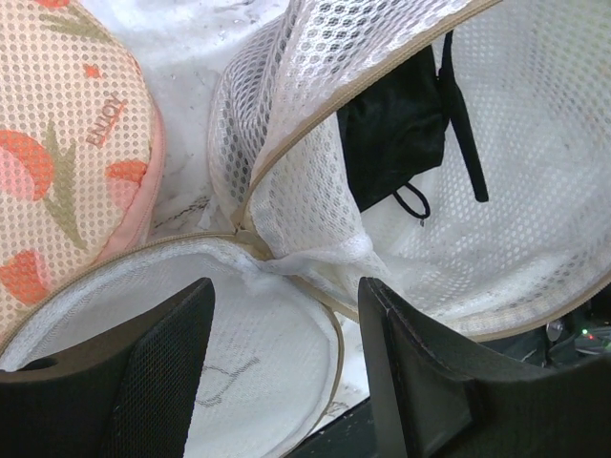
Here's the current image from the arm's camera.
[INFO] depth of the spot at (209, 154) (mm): 216
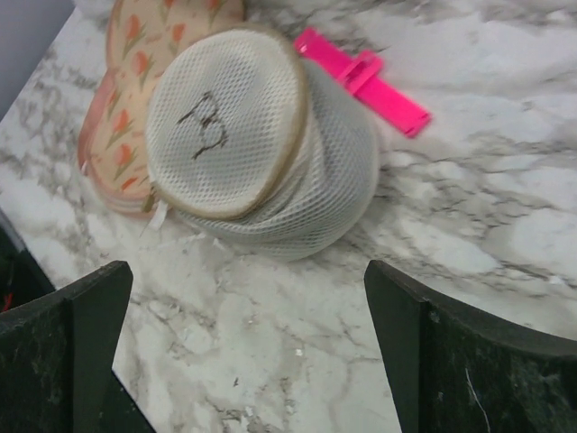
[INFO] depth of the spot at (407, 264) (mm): 314
